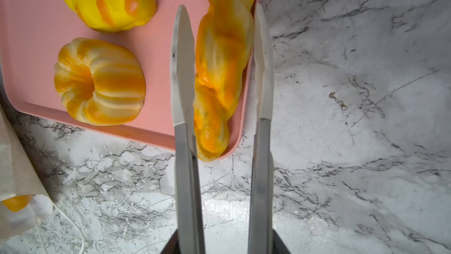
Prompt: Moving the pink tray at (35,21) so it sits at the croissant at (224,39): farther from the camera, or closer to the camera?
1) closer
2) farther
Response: 1)

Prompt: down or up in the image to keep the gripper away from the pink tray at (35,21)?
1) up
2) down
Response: 2)

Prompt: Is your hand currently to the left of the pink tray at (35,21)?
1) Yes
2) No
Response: 2)

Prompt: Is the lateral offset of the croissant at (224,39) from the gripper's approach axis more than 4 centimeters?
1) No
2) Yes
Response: 2)

